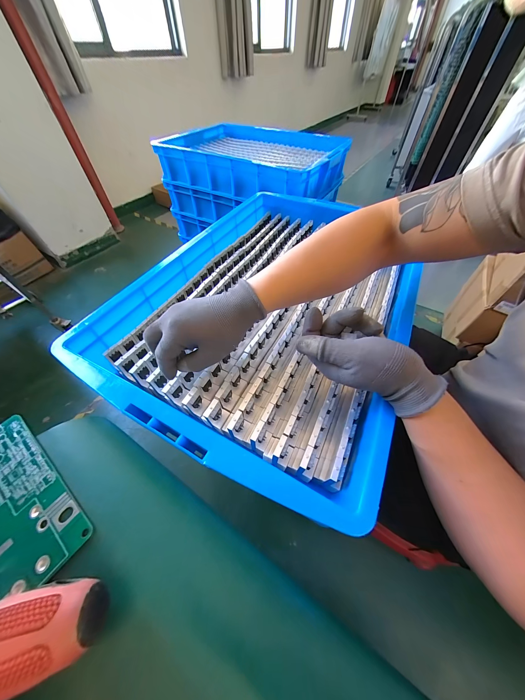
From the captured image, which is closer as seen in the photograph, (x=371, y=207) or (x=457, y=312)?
(x=371, y=207)

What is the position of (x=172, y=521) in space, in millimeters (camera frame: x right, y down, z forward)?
(-66, 125, 166)

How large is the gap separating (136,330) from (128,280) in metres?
1.80

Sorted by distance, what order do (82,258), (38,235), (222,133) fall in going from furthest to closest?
(82,258) > (38,235) > (222,133)

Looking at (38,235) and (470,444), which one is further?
(38,235)

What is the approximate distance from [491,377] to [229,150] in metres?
1.25

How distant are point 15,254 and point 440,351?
2606mm

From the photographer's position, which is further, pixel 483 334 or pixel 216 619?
pixel 483 334

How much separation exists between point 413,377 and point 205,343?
0.21 metres

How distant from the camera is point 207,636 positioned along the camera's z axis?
0.13 m

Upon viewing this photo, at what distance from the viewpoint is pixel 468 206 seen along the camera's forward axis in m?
0.23

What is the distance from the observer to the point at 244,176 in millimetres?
740

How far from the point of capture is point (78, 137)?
1875 millimetres

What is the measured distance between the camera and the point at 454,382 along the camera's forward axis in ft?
1.25

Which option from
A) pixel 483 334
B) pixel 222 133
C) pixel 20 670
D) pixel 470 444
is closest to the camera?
pixel 20 670

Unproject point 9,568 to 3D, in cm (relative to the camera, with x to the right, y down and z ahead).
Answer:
(-14.6, 12.6, 13.0)

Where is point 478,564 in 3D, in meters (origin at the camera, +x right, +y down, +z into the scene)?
(0.196, 0.194, 0.206)

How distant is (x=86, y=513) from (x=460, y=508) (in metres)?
0.31

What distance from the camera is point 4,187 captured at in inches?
57.97

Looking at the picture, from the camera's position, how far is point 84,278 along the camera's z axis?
182.6cm

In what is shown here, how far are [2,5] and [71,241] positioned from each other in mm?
1212

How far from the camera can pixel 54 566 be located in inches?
5.10

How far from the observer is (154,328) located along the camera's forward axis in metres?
0.27
